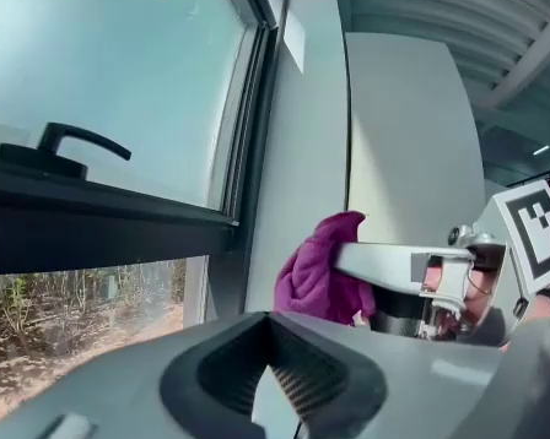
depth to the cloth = 0.13 m
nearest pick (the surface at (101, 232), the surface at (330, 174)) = The surface at (101, 232)
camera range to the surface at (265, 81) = 0.54 m
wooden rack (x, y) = No wooden rack in view
